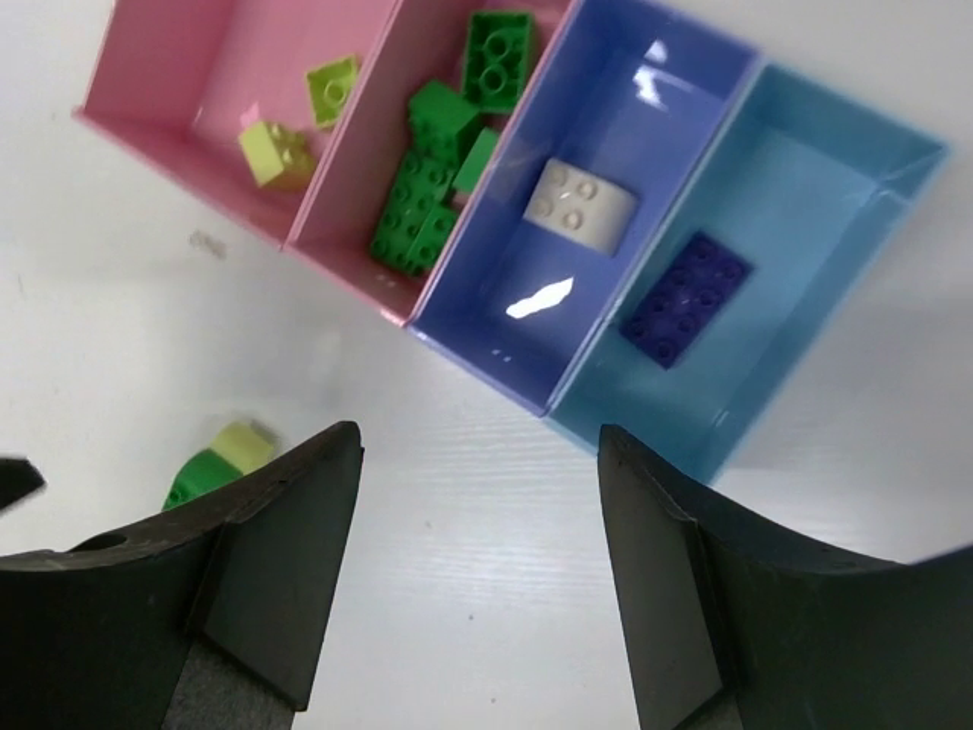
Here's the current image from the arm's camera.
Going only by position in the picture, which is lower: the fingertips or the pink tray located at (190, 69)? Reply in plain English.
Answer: The fingertips are lower in the picture.
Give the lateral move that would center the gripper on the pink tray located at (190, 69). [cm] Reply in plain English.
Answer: I need to move sideways to line up with the pink tray located at (190, 69), and the move is 18.6 centimetres left.
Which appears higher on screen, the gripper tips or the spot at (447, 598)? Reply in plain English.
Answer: In the picture, the gripper tips appear higher than the spot at (447, 598).
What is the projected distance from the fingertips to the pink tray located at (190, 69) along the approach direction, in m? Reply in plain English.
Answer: The pink tray located at (190, 69) lies ahead of the gripper tips, along the gripper axis, by 0.287 metres.
